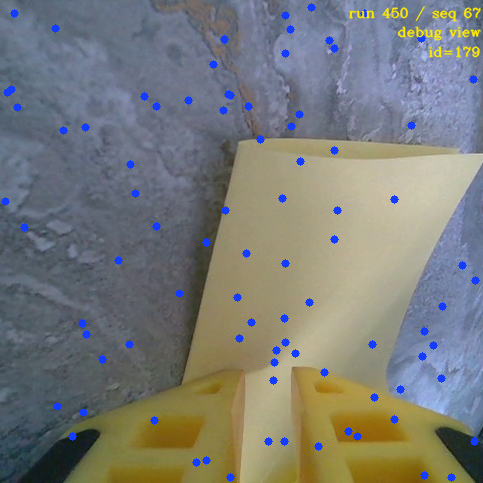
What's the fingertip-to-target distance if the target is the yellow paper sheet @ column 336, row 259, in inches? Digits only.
1.4

